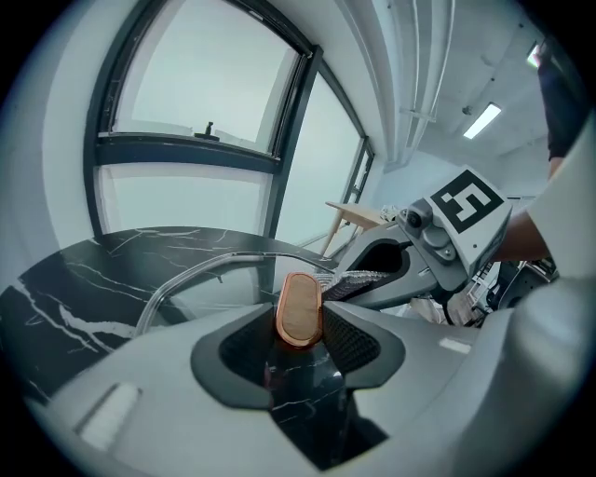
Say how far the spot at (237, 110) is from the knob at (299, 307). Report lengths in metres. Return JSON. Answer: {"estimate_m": 0.846}
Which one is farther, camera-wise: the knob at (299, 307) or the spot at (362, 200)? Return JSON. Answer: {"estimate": "spot at (362, 200)"}
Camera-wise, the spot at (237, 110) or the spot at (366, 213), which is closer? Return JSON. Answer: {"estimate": "spot at (237, 110)"}
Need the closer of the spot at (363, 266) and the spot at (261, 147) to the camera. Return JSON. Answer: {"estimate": "spot at (363, 266)"}
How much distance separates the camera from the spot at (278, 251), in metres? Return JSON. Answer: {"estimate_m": 0.282}
